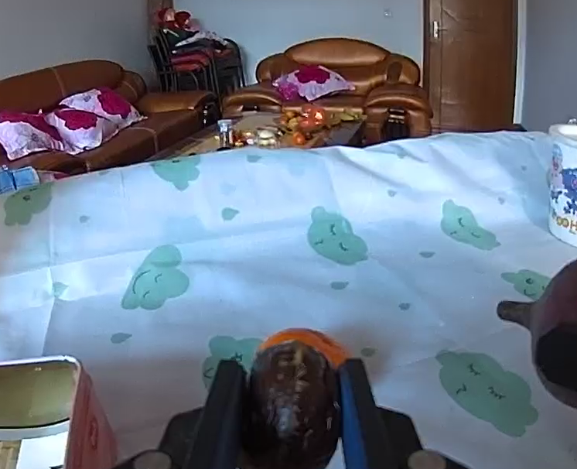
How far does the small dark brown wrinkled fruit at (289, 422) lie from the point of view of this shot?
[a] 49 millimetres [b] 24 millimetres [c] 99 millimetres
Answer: c
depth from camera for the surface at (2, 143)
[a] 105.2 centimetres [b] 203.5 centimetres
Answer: b
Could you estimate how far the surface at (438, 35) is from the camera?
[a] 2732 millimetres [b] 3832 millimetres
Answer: b
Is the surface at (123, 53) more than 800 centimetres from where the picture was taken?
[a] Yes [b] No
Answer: b
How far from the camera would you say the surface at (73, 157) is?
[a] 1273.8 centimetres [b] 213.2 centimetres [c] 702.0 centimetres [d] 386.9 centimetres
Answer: b
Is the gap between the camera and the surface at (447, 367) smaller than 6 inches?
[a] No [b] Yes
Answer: a
